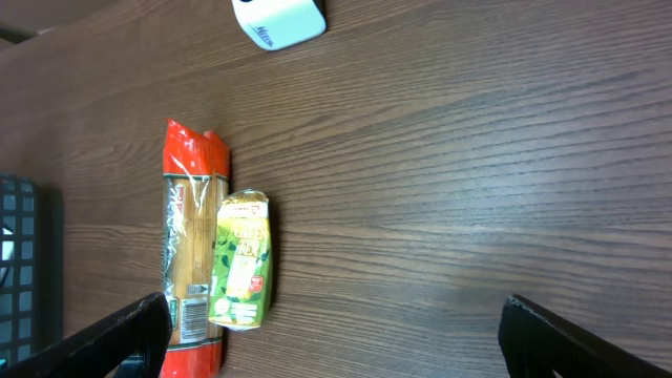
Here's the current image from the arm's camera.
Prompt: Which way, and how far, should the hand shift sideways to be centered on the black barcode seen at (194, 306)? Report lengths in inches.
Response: left: 5.8 inches

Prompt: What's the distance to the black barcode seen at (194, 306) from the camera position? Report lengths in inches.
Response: 14.0 inches

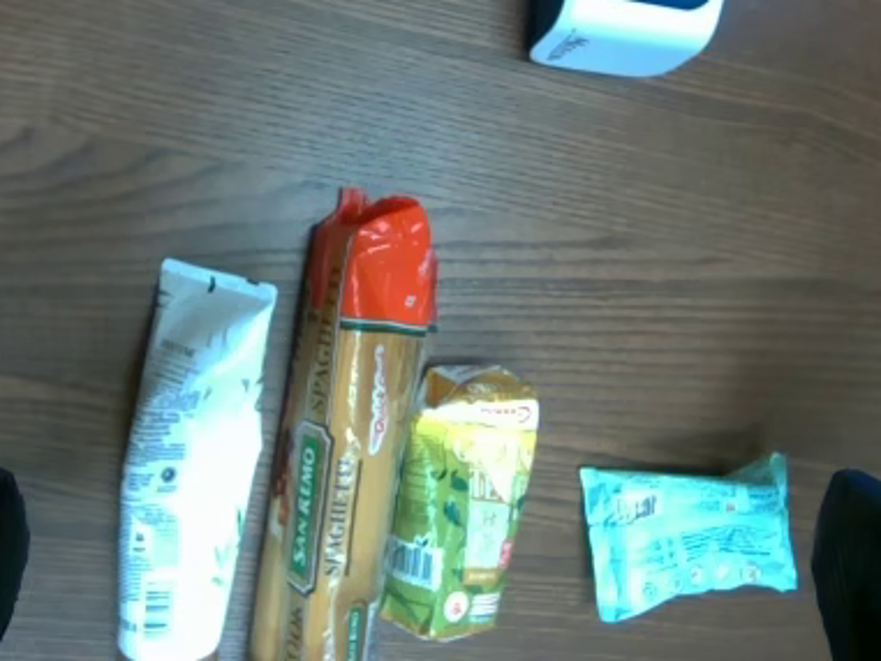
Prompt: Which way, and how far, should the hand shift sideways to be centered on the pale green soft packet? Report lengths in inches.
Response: right: 6.5 inches

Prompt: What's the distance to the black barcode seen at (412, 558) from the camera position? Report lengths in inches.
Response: 14.8 inches

